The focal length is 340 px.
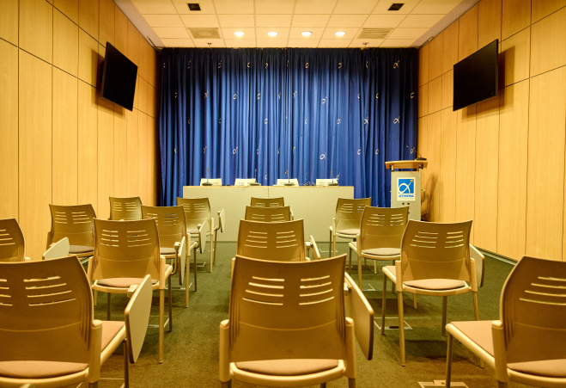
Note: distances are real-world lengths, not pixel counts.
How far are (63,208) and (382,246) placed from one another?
9.88 feet

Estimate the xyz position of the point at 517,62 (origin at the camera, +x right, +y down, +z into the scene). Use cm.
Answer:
(323, -181, 470)

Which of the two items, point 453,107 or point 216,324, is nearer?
point 216,324

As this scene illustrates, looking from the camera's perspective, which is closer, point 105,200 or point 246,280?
point 246,280

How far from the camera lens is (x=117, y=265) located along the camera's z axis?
2174 millimetres

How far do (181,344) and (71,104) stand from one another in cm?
387

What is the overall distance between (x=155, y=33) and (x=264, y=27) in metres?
2.27

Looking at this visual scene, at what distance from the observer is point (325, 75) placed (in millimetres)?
8016

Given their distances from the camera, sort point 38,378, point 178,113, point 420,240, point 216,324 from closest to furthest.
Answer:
point 38,378
point 420,240
point 216,324
point 178,113

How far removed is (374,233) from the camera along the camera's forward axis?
3109 mm

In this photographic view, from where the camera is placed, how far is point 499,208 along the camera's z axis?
16.5 feet

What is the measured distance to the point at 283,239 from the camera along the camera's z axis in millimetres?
2420

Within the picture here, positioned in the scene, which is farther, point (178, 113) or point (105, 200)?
point (178, 113)

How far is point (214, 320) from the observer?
9.21ft

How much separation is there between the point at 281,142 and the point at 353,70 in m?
2.39

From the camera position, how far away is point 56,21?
169 inches

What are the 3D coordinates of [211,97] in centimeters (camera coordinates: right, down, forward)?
(-169, -228, 807)

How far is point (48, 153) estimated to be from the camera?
13.7 ft

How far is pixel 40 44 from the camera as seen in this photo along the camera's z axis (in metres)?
4.04

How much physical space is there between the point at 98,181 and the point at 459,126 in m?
6.26

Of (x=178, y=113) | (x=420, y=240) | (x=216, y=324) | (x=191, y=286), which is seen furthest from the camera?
(x=178, y=113)

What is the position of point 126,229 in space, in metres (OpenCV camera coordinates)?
(-0.98, 0.22, 2.14)

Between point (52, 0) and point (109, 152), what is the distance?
89.8 inches
